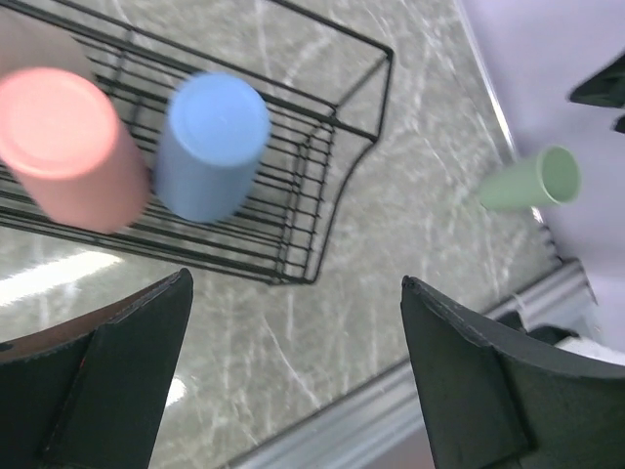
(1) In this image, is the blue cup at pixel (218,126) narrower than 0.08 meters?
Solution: Yes
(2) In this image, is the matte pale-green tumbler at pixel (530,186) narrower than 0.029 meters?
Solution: No
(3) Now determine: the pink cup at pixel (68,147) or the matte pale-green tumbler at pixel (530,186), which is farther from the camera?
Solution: The matte pale-green tumbler
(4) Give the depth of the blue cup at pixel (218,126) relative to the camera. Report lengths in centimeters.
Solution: 22.5 centimeters
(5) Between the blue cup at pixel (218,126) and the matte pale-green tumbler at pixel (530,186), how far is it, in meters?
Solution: 0.487 meters
